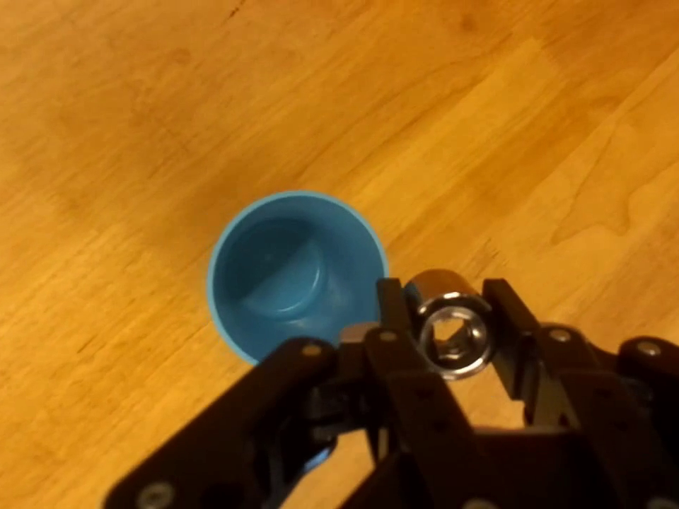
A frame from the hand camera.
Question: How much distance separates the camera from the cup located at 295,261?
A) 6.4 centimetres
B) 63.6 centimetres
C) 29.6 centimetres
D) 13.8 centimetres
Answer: C)

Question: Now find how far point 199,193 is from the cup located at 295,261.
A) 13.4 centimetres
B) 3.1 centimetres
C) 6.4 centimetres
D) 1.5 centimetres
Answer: C)

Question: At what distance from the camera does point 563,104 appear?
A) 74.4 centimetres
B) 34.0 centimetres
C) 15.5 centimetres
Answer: B)

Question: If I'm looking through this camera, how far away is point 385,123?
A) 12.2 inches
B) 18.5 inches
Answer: A)

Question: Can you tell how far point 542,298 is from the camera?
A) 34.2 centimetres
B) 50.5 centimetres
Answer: A)

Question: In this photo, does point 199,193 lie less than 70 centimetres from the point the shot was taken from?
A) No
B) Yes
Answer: B)

